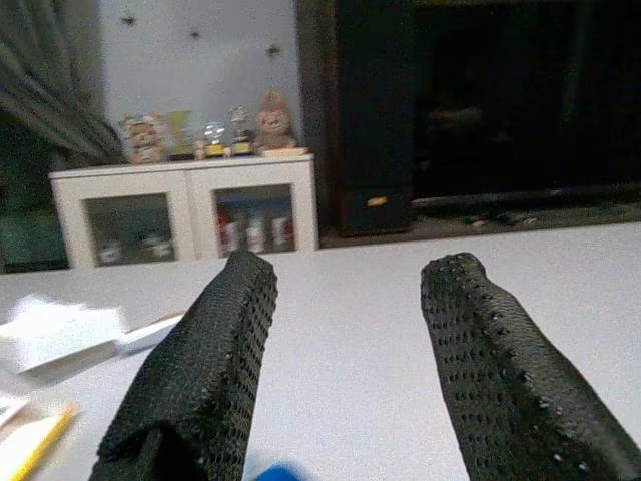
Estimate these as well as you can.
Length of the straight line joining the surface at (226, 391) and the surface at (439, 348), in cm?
5.3 centimeters
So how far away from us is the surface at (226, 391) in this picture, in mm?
63 millimeters
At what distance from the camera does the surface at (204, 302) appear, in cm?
7.5 centimeters
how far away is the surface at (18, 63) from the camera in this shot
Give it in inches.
49.8 inches
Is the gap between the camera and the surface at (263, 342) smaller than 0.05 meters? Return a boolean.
false
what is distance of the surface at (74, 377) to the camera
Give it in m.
0.405 meters
